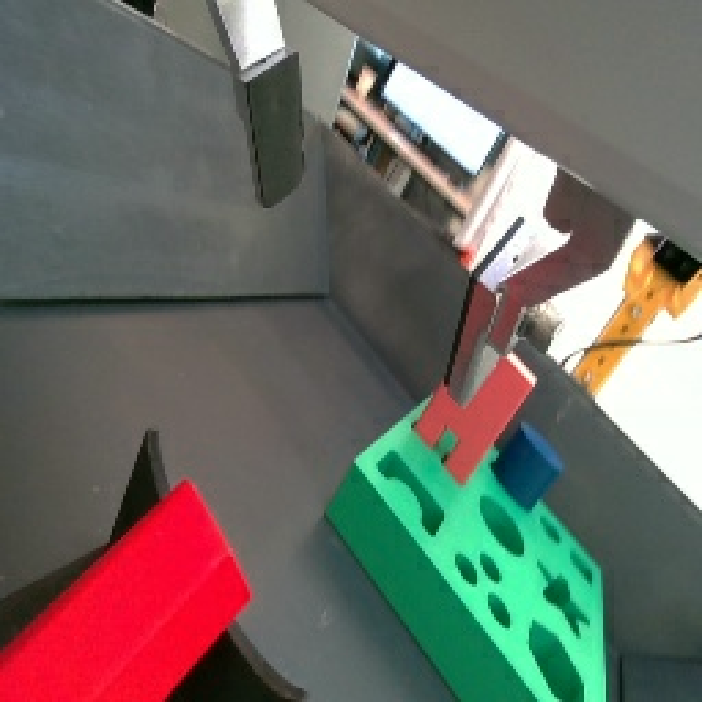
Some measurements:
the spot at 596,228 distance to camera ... 8.3 cm
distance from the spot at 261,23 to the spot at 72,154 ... 29.4 cm
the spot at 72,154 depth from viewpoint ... 34.6 cm
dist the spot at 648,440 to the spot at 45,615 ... 243.5 cm
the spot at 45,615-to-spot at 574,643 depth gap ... 19.4 cm
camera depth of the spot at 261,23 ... 13.1 cm
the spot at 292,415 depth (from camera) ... 41.8 cm
